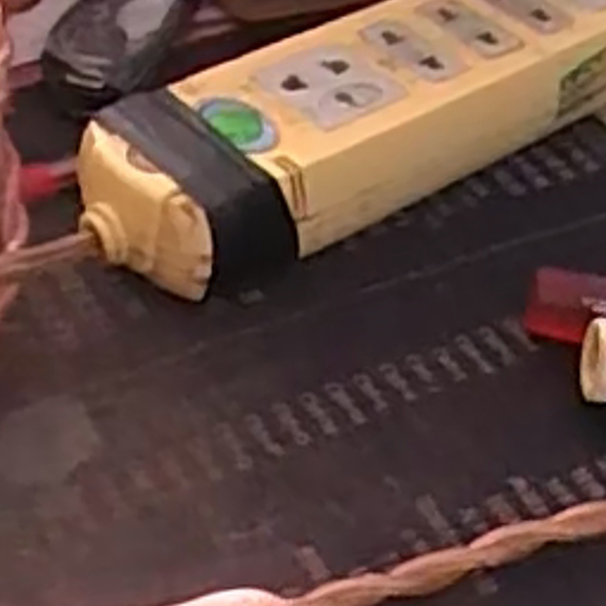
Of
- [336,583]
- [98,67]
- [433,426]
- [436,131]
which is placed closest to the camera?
[336,583]

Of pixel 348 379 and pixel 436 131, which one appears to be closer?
pixel 348 379

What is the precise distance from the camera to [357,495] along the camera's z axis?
1.010 feet

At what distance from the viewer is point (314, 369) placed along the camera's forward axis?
0.336 meters

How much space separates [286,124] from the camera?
0.358 m

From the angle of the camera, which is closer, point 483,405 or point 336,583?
point 336,583

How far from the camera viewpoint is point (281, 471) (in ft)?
1.021

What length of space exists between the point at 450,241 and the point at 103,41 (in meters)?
0.134

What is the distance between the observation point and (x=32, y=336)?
337 mm

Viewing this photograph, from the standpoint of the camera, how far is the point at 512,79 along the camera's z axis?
38.8cm

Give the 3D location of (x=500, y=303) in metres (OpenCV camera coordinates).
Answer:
(0.053, 0.000, 0.358)

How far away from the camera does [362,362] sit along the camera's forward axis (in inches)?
13.35

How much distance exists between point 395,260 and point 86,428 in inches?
4.11

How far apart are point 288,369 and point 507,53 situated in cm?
12.5

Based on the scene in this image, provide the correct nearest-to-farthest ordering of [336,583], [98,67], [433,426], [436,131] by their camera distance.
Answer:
1. [336,583]
2. [433,426]
3. [436,131]
4. [98,67]

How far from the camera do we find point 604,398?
0.325m

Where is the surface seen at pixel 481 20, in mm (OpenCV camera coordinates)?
(55, -86, 406)

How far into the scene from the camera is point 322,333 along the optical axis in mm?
346

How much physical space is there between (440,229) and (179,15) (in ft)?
0.411

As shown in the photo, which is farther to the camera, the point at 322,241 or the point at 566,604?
the point at 322,241

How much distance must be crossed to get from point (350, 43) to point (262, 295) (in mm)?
87

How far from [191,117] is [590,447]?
13.5 cm

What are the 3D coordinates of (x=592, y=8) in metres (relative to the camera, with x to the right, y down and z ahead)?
(0.091, -0.093, 0.418)
